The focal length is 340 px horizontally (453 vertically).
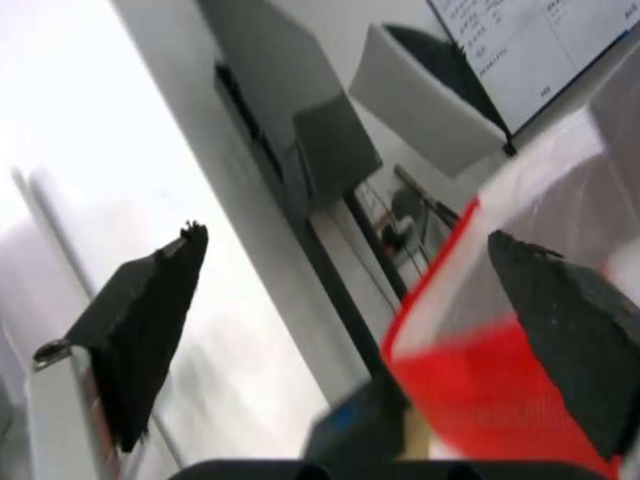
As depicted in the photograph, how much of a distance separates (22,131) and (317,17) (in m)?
2.430

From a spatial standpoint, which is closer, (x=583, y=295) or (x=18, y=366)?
(x=583, y=295)

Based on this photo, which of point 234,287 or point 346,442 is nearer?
point 346,442

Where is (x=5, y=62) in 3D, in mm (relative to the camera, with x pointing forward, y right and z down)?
(1015, -941, -399)

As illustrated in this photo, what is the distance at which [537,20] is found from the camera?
2.282 meters

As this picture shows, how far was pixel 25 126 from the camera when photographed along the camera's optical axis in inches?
40.73

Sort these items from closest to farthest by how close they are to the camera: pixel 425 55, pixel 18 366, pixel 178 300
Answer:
1. pixel 178 300
2. pixel 18 366
3. pixel 425 55

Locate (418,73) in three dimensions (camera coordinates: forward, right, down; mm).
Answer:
(1488, 431, -547)

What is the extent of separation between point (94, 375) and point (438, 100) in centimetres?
162.5

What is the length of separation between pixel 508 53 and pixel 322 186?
84.41 inches

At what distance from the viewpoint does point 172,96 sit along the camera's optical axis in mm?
886

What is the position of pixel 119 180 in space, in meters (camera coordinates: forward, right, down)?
(0.952, -0.562, -0.125)

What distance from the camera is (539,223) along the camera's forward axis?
265mm

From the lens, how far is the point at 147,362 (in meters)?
0.087

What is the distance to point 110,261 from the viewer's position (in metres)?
1.018

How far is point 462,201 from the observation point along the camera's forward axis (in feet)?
9.165

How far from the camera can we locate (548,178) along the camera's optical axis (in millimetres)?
254

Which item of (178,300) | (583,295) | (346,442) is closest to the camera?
(583,295)

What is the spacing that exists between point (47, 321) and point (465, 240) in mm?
1321

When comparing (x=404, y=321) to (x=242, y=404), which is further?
(x=242, y=404)

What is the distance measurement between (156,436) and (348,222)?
913 mm

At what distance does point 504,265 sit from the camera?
0.113 m

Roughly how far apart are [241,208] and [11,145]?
2.617ft
